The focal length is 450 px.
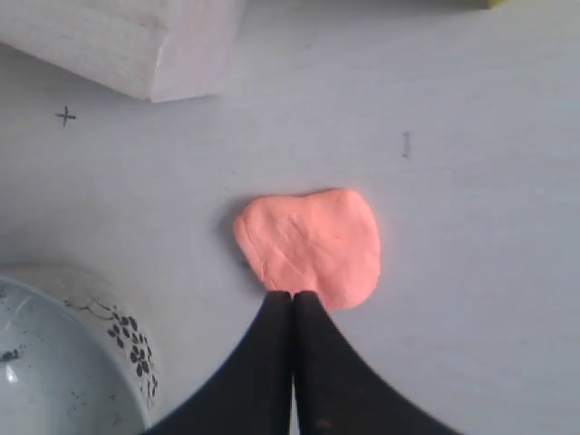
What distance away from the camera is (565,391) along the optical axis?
0.625ft

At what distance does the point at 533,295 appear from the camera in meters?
0.184

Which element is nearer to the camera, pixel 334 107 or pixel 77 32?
pixel 77 32

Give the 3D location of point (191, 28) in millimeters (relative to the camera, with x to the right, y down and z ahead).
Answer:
(-30, -53, 140)

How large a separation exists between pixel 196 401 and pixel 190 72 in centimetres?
11.6

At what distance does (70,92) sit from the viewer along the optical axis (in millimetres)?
212

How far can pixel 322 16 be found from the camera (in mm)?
178

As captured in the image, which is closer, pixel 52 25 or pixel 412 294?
pixel 52 25

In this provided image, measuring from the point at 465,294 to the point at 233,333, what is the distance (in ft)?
0.366

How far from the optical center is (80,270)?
0.232m

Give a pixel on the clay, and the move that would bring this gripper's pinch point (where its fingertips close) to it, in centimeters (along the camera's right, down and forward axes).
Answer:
[310, 243], offset (0.8, -1.5, 6.9)

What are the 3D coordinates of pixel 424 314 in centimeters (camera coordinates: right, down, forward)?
(6.0, 5.1, 19.7)

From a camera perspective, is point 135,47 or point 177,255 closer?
point 135,47

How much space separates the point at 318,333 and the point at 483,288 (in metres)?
0.122

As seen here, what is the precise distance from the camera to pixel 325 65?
182 millimetres

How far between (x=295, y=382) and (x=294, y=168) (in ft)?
0.355

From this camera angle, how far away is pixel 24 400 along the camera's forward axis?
0.796ft

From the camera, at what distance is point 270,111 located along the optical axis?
0.629 ft
